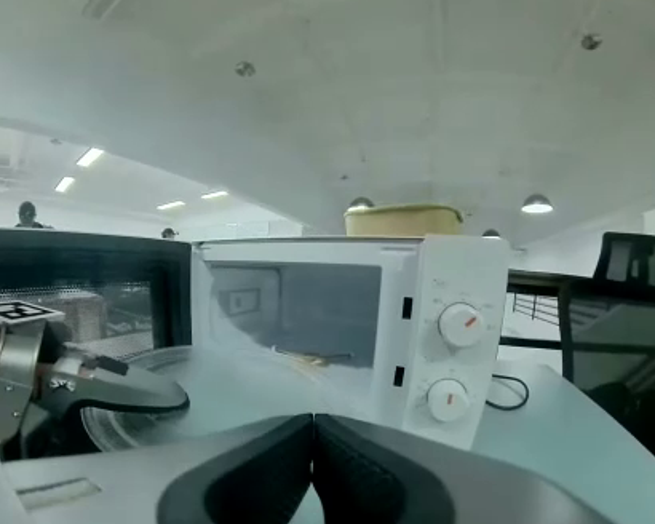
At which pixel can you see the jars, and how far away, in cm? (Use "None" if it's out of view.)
None

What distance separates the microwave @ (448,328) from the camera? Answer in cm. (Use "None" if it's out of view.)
21

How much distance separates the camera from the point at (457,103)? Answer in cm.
277

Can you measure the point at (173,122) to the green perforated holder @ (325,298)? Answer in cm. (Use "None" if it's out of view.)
None

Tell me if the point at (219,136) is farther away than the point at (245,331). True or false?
True

